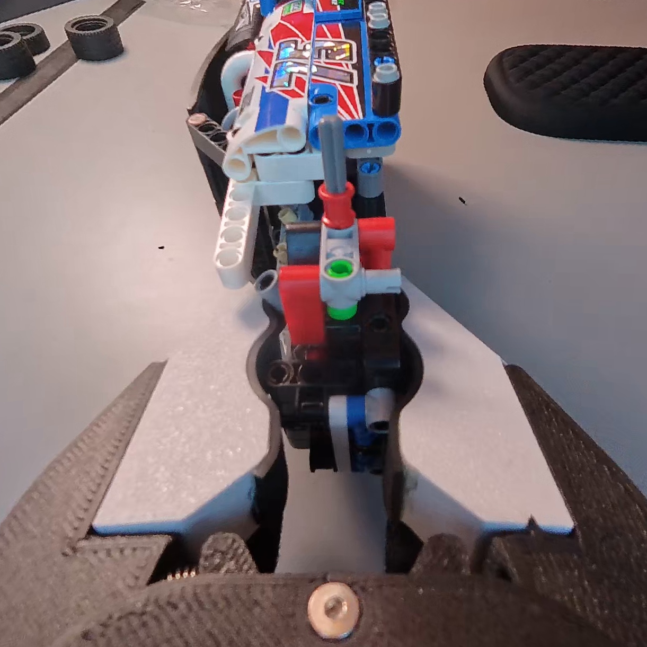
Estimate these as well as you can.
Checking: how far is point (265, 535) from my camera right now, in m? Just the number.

0.157

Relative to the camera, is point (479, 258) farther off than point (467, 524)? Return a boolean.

True

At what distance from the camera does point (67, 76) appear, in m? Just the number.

0.375

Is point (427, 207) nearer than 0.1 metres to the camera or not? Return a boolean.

False

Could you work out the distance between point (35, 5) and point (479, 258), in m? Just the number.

0.540

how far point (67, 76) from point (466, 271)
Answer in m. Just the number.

0.379

